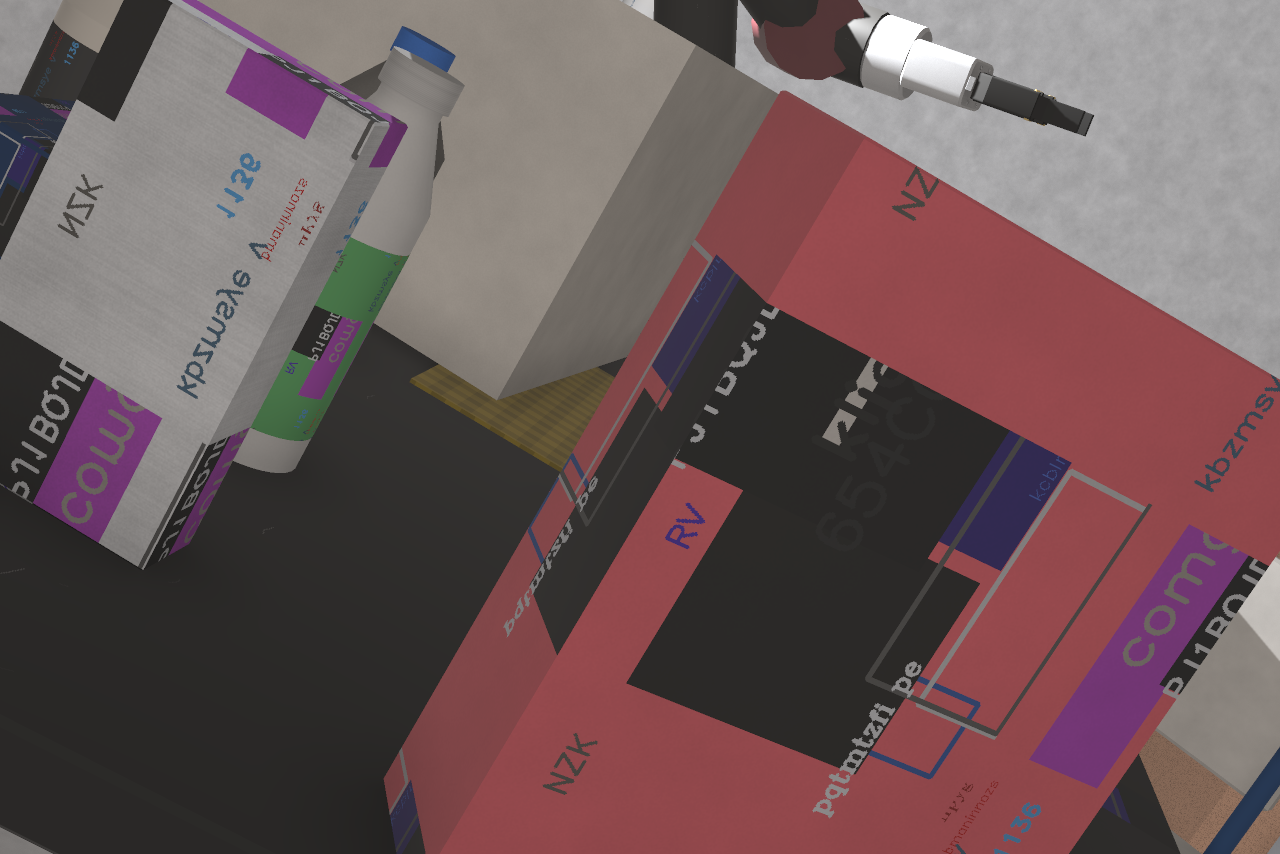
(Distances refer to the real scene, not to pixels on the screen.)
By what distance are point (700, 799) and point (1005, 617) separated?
9.2 cm

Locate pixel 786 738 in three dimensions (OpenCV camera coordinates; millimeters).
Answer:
(38, 80, 423)

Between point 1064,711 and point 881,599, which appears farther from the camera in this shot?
point 1064,711

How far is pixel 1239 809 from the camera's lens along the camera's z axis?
85.62 inches

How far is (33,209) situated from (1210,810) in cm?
381.7

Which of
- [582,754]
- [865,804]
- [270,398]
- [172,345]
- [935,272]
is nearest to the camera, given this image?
[935,272]

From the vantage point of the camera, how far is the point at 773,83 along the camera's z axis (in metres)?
3.864

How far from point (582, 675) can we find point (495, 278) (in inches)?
20.48

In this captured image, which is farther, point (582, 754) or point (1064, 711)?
point (1064, 711)

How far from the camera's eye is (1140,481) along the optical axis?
1.376 feet

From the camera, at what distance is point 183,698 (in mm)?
451

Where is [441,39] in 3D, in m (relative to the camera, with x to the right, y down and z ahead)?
(-0.108, -0.210, 0.888)

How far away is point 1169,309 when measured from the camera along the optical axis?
4.087m

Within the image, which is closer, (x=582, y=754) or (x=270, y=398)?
(x=582, y=754)

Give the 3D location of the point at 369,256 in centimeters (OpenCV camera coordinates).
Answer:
(-10.1, -6.4, 61.2)

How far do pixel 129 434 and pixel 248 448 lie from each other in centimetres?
12.8

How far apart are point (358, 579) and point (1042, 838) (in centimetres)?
25.8

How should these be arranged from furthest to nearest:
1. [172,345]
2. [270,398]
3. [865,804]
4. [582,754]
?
[270,398], [172,345], [865,804], [582,754]

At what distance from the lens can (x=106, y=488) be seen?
50.3cm

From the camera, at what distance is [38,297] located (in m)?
0.495

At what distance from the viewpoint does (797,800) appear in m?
0.431

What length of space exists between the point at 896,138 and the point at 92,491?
357.6cm

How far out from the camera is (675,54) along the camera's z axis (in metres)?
0.862
